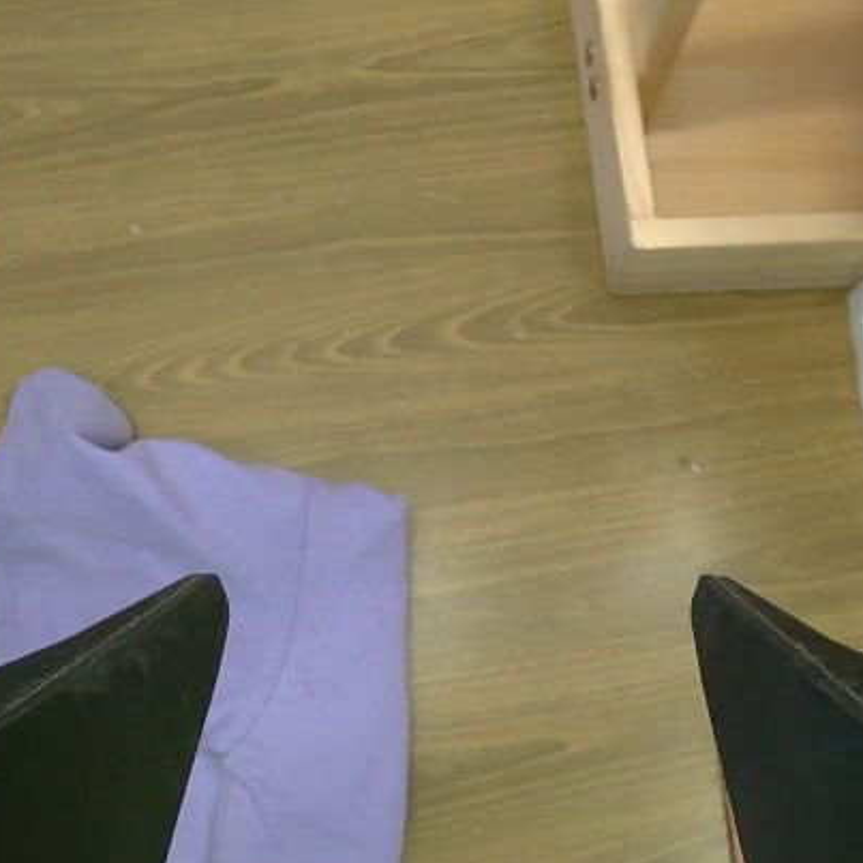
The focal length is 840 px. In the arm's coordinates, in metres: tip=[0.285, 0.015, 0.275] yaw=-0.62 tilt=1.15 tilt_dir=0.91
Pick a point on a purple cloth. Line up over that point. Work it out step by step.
Purple cloth: pixel (88, 519)
Going straight down, the gripper lands at: (435, 677)
Error right in the picture ≈ -0.152 m
Error up in the picture ≈ 0.063 m
Picture right, in the arm's axes = (cos(yaw), sin(yaw)) = (cos(-0.62), sin(-0.62)) = (0.814, -0.581)
Picture up, in the arm's axes = (-sin(yaw), cos(yaw)) = (0.581, 0.814)
Move = error right × picture right + error up × picture up = -0.152 × (0.814, -0.581) + 0.063 × (0.581, 0.814) = (-0.087, 0.140) m
Target = tip + move = (0.285, 0.015) + (-0.087, 0.140) = (0.198, 0.155) m
Distance to move = √((-0.087)² + 0.140²) = 0.165 m
Already lined up (within 0.02 m)? 0.165 ≥ 0.02, so no
